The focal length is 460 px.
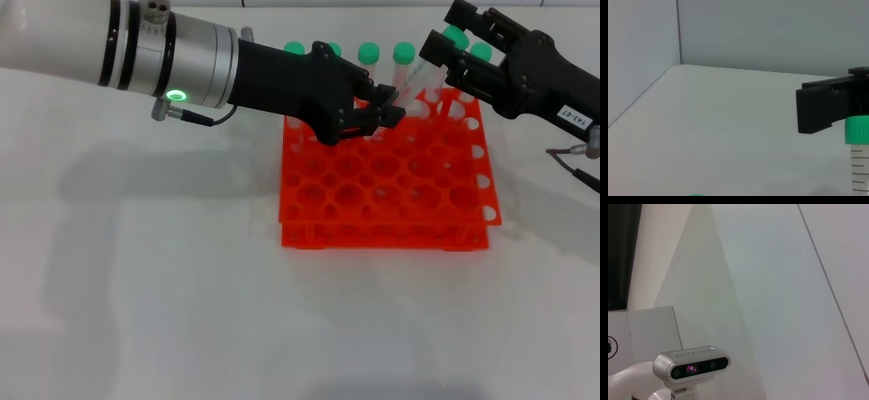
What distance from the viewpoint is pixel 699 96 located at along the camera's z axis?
679 millimetres

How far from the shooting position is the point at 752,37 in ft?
2.498

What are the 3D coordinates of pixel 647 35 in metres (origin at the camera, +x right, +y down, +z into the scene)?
(-0.133, -0.092, 0.682)

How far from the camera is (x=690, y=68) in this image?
0.769 meters

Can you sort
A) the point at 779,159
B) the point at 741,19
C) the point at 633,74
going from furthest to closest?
the point at 741,19 → the point at 633,74 → the point at 779,159

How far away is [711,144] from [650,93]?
16.7 cm

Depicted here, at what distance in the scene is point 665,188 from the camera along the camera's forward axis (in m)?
0.488

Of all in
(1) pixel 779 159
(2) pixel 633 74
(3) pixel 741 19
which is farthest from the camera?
(3) pixel 741 19

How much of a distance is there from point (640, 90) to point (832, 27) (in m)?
0.314

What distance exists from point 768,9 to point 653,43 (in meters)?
0.189

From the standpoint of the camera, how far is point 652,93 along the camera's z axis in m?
0.685

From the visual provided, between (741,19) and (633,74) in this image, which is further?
(741,19)

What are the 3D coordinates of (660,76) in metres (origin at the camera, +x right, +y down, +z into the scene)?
(-0.125, -0.034, 0.738)

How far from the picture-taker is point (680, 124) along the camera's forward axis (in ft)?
1.985

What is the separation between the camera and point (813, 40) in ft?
2.427

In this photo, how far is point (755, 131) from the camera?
0.591 m

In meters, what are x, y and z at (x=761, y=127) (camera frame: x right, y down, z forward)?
(0.030, 0.040, 0.599)

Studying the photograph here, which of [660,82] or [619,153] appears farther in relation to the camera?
[660,82]

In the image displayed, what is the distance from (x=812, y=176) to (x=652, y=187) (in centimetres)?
17.4

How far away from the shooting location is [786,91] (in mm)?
698

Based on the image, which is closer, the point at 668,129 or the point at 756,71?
the point at 668,129

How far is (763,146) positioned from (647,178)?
143 mm

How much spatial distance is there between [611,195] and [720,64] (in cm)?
36.8
